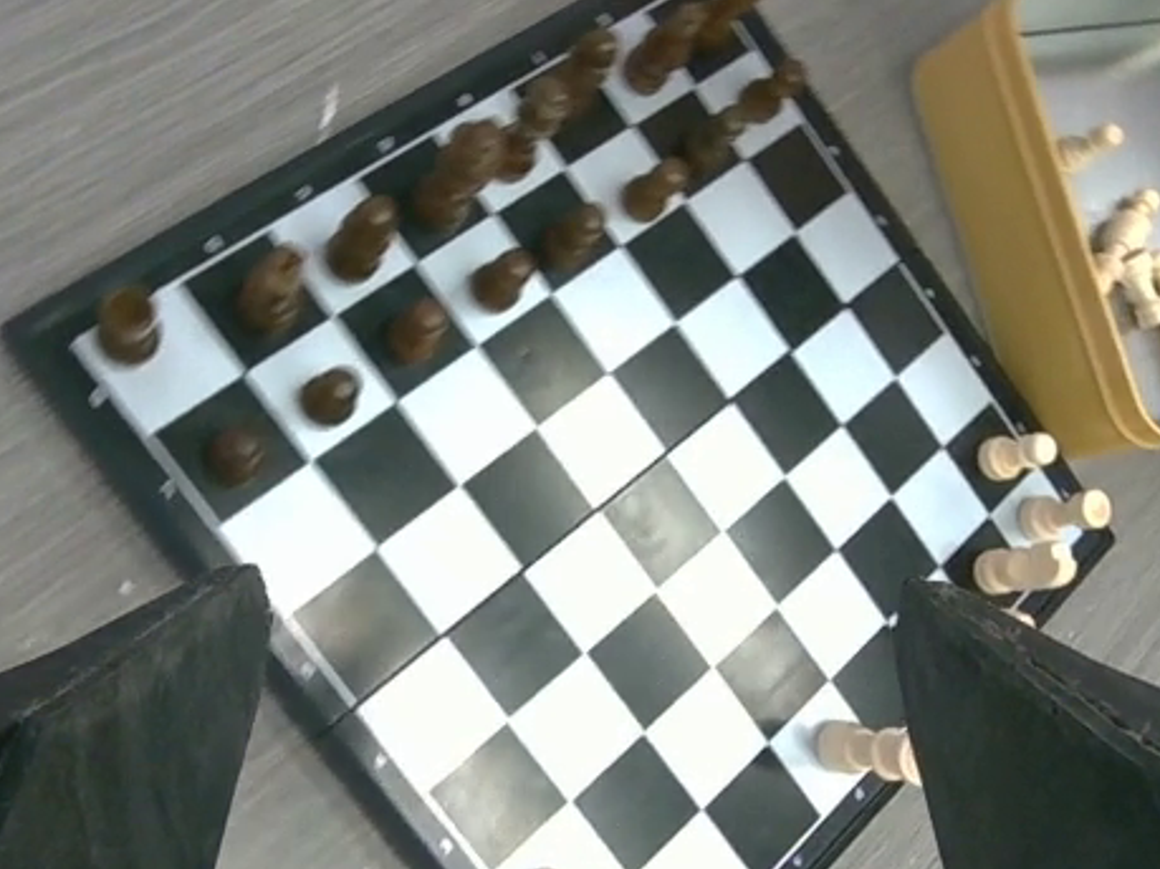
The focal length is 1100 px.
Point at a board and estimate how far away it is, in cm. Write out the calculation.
Location: (592, 546)
Edges: (348, 129), (842, 844)
Size in the image = √((842 − 348)² + (844 − 129)²) = 869 px
True size ≈ 28.1 cm
Distance = focal length × true size ÷ size in the image = 1100 × 28.1 ÷ 869 = 35.6 cm
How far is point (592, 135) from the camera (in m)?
0.371
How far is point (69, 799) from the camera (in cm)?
9.3
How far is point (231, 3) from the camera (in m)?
0.349
